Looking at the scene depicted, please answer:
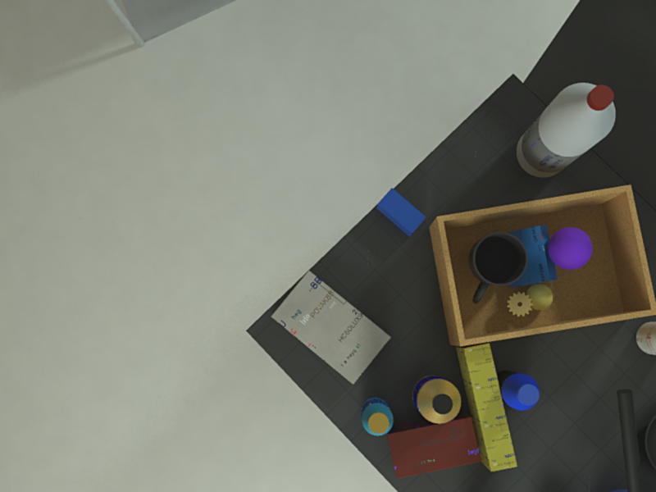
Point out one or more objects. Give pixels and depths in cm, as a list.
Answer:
- bottle [567, 129]: 104.4 cm
- gear [517, 307]: 121.8 cm

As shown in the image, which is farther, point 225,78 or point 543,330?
point 225,78

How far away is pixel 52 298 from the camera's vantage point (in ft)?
6.39

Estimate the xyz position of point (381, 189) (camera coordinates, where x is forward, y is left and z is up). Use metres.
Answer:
(1.951, -0.139, 0.145)

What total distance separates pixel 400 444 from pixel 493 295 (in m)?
0.29

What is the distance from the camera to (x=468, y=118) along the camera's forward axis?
1.30 m

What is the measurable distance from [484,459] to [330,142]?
1.01m

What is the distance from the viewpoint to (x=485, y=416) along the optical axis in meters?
1.16

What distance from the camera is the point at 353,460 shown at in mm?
1879

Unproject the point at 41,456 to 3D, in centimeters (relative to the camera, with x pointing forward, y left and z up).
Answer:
(190.5, 72.2, -53.0)

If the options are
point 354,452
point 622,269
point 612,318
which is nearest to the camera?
point 612,318

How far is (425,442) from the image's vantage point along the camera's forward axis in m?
1.17

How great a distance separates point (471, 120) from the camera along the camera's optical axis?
1299 millimetres

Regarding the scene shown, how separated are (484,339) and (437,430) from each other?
16.2cm

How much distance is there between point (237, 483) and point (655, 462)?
1.04 meters

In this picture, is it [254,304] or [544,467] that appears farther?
[254,304]

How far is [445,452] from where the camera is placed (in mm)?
1169

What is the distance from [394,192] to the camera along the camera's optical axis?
124.2 centimetres
